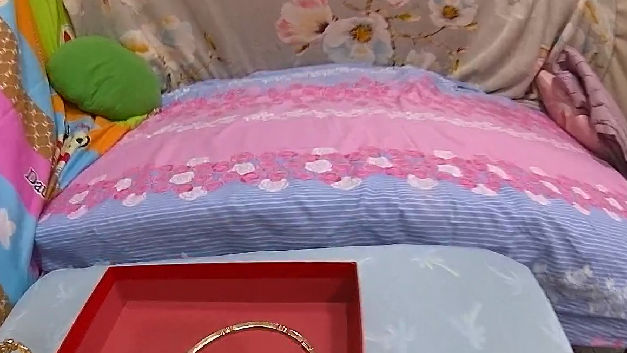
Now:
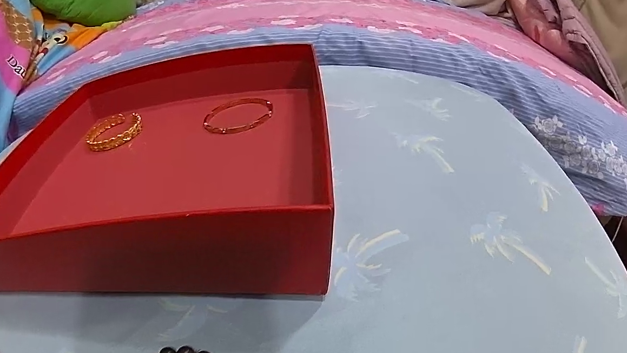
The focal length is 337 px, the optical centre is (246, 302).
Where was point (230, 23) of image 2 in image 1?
[261, 158]
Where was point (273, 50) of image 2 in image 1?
[313, 266]
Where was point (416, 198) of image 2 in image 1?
out of view
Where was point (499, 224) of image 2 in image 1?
out of view
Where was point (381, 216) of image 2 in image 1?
out of view
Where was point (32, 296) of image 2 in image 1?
out of view
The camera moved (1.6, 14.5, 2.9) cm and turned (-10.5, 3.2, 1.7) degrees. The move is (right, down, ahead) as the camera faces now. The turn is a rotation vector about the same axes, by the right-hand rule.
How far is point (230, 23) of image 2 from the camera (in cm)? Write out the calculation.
Same point in image 1: (261, 158)
Lens distortion: too large to triangulate
Estimated depth ≈ 39.4 cm
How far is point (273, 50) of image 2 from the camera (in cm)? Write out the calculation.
Same point in image 1: (313, 266)
Lens distortion: too large to triangulate
Estimated depth ≈ 23.9 cm
